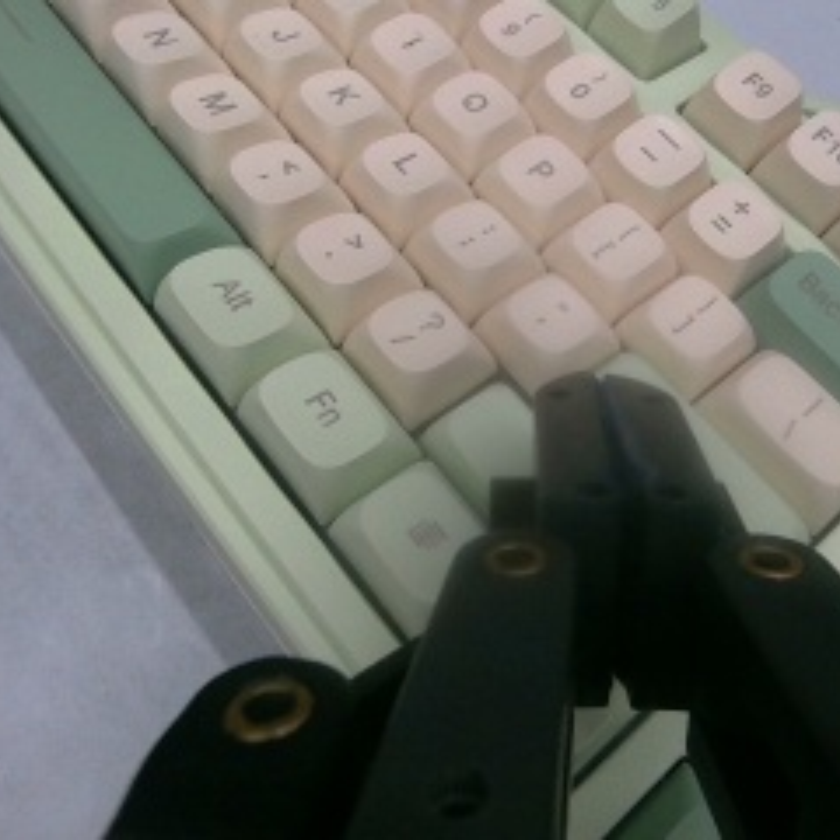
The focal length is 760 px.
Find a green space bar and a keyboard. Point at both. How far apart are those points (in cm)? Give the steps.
Green space bar: at (152, 218), depth ≈ 11.7 cm
Keyboard: at (358, 211), depth ≈ 13.1 cm
Gap across the image ≈ 2.9 cm
Depth gap = 13.1 - 11.7 = 1.4 cm
Distance = √(gap across the image² + depth gap²) = √(2.9² + 1.4²) = 3.2 cm
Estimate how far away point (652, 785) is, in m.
0.096
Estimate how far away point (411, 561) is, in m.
0.099
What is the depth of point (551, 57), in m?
0.144
